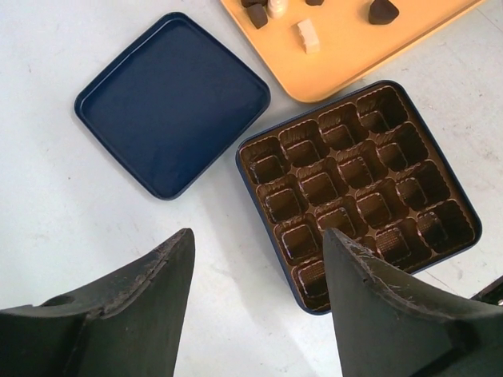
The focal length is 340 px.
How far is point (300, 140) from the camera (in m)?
0.379
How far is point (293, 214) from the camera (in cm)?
37.1
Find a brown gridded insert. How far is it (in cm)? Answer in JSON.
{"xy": [346, 171], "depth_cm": 37.0}
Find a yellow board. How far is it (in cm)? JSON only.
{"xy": [358, 44], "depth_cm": 41.5}
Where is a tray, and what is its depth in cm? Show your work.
Location: (165, 127)
Opposite edges: (115, 158), (226, 49)
Span in pixels = √((226 - 115)² + (158 - 49)²) = 156 px
Physical span ≈ 19.2 cm
Distance = focal length · physical span / span in pixels = 340 · 19.2 / 156 = 41.8 cm
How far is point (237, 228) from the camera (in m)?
0.387
